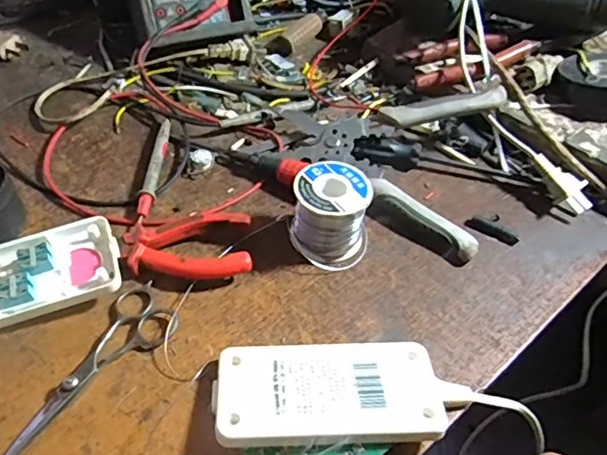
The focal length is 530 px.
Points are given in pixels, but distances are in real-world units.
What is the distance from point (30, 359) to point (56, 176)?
161 mm

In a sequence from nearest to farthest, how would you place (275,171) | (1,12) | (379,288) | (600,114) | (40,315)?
1. (40,315)
2. (379,288)
3. (275,171)
4. (600,114)
5. (1,12)

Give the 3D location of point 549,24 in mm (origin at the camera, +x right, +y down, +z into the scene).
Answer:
(217, -178, 497)

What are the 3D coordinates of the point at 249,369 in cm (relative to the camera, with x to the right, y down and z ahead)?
(-3.2, 8.3, 30.3)

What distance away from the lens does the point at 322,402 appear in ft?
0.944

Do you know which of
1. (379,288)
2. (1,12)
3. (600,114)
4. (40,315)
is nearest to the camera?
(40,315)

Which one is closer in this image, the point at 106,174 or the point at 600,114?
the point at 106,174

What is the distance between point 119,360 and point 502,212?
302 mm

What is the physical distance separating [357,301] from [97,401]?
6.86 inches

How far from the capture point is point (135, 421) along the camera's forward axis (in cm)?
29.1

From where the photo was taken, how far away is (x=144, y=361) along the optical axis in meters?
0.315

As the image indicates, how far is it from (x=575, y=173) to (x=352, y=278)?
0.671 ft

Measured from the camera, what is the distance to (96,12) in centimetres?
56.3

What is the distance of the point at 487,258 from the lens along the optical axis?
39.1cm

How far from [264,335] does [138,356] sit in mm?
79

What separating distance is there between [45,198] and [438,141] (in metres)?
0.326

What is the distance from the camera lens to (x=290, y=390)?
0.293 meters

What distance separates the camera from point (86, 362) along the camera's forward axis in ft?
0.999

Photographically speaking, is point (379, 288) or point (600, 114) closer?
point (379, 288)

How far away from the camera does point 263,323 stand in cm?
33.9

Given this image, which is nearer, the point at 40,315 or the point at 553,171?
the point at 40,315

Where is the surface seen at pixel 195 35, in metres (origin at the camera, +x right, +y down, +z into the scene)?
(-0.103, -0.179, 0.506)

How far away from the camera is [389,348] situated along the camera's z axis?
318 mm
